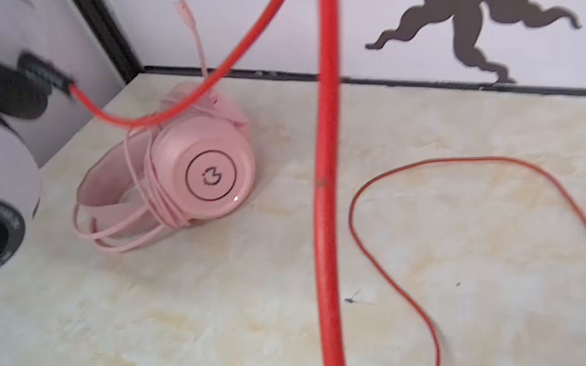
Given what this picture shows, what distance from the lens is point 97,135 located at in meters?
0.736

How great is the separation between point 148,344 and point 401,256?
24.5cm

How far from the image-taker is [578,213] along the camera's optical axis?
0.366 meters

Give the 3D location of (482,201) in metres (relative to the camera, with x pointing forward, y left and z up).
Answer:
(0.414, -0.180, -0.017)

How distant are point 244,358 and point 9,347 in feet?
0.859

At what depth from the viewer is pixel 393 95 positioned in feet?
1.886

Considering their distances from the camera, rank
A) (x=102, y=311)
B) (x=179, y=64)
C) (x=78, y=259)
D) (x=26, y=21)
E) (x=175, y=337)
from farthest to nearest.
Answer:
(x=179, y=64) → (x=78, y=259) → (x=102, y=311) → (x=175, y=337) → (x=26, y=21)

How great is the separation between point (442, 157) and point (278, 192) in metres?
0.181

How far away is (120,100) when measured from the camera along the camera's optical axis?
2.604ft

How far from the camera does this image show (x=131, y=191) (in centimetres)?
60.5

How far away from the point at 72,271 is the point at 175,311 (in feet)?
0.527

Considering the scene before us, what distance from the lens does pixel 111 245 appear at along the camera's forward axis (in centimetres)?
54.7

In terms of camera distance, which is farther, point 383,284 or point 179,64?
point 179,64

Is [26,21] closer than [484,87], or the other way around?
[26,21]

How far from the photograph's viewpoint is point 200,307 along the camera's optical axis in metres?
0.439

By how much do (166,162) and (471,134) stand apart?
31.2 cm

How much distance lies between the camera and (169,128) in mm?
477

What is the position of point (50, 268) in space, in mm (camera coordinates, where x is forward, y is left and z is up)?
(553, 269, -95)

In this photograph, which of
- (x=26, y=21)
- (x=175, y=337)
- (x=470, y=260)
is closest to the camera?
(x=26, y=21)

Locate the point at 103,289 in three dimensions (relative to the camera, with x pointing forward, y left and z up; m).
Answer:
(0.500, 0.194, -0.108)

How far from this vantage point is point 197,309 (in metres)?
0.439

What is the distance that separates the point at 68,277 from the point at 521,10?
0.568 m
